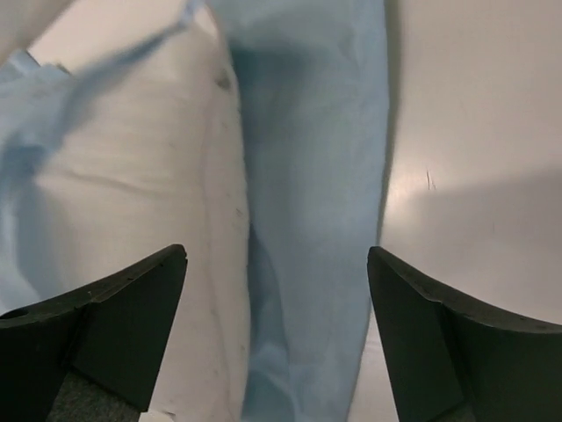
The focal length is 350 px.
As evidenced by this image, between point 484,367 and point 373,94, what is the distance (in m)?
0.243

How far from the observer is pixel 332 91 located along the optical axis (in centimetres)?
29.0

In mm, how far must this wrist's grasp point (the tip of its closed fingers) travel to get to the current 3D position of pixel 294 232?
176

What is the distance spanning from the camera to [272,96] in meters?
0.322

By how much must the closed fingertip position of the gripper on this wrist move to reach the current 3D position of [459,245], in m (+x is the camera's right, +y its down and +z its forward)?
(0.130, 0.008, 0.100)

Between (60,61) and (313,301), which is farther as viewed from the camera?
(60,61)

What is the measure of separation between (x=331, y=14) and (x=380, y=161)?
0.127 m

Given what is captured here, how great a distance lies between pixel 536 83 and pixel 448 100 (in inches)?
2.02

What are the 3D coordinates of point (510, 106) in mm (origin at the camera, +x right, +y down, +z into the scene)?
(144, -66, 222)

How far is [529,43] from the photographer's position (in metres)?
0.213

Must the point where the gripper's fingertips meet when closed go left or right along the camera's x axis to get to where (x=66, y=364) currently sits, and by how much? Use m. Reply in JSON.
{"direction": "left", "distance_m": 0.040}

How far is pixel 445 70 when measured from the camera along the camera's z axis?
0.241 metres

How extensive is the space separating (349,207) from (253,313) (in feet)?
0.522

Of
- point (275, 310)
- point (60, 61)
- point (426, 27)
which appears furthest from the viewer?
point (60, 61)

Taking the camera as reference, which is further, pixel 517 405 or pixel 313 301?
pixel 313 301

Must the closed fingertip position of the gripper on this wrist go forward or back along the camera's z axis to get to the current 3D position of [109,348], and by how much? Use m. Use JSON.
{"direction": "back", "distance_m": 0.062}

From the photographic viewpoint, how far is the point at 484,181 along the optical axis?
0.773 feet

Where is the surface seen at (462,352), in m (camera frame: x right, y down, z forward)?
(0.035, 0.029, 0.068)

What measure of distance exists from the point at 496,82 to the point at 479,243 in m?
0.109

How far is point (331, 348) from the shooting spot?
0.317 meters

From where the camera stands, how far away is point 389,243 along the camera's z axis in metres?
0.278

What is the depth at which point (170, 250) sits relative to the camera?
0.137m

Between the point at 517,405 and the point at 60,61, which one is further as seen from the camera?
the point at 60,61

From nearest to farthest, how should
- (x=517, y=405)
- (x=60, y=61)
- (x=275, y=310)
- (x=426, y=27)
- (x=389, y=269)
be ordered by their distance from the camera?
1. (x=517, y=405)
2. (x=389, y=269)
3. (x=426, y=27)
4. (x=275, y=310)
5. (x=60, y=61)

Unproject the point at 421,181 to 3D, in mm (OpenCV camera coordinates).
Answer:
(100, -20, 259)

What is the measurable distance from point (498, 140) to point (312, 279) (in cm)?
18.6

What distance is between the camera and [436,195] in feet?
0.833
